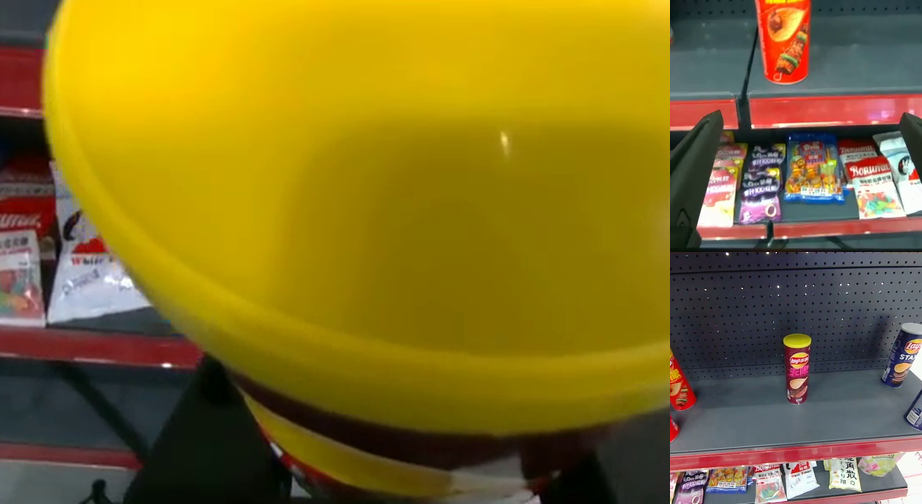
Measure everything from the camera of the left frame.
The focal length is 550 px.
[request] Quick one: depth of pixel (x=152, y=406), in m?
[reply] 1.043
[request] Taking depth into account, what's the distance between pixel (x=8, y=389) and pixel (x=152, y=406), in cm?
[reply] 27.5
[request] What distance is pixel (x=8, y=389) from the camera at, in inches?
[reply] 42.0
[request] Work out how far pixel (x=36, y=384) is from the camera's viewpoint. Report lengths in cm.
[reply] 106.9
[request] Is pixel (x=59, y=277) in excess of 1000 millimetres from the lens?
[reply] no
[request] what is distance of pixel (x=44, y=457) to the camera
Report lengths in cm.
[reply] 104.3
